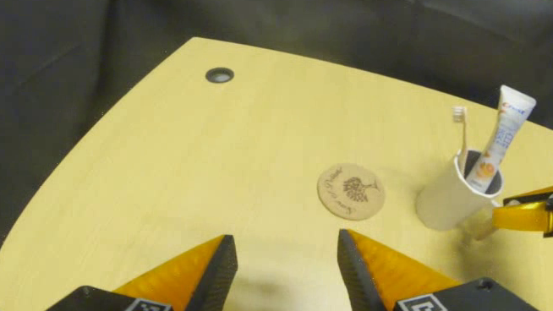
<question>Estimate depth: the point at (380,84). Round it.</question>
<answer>About 52 cm.</answer>
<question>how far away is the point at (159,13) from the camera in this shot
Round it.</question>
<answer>About 62 cm.</answer>
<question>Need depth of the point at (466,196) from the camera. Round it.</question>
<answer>About 24 cm.</answer>
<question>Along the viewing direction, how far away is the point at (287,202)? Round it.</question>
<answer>About 33 cm.</answer>
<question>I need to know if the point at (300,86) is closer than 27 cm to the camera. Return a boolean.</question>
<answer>False</answer>
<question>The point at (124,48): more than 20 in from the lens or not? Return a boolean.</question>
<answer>True</answer>
